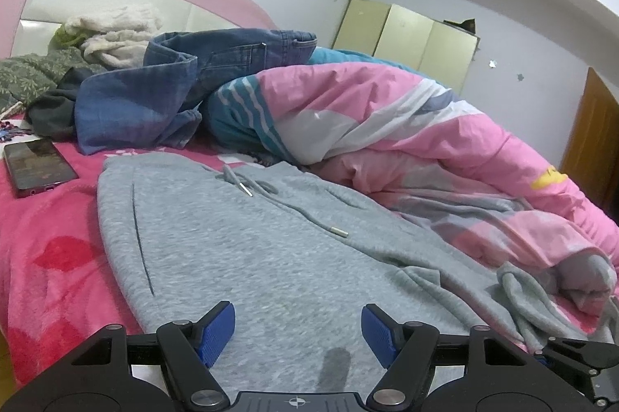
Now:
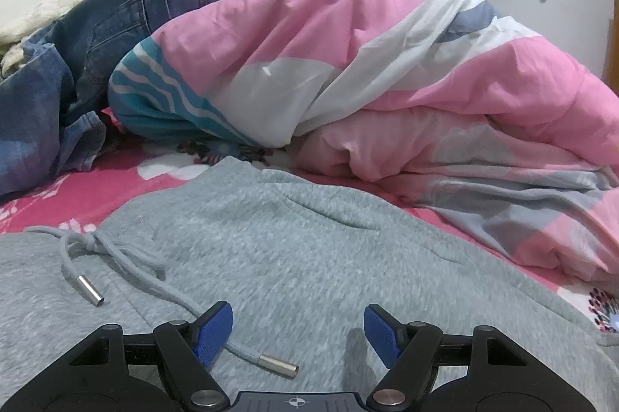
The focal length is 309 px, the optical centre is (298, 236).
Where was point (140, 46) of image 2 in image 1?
[246, 79]
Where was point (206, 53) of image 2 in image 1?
[286, 96]
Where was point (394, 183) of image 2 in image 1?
[377, 196]
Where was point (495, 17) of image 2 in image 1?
[452, 101]
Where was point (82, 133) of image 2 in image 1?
[187, 122]
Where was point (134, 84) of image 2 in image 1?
[233, 101]
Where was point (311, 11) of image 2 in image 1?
[348, 86]
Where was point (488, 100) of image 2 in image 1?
[439, 150]
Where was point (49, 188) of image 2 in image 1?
[152, 151]
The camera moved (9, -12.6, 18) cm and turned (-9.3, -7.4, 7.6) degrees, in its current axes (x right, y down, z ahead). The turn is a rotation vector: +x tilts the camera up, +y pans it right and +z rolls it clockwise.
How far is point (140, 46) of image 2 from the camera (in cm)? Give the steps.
Match in image 1: (246, 79)
Lens distortion: too large to triangulate
Depth ≈ 23.5 cm
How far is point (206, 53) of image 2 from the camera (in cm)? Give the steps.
Match in image 1: (286, 96)
Lens distortion: too large to triangulate
Depth ≈ 25.6 cm
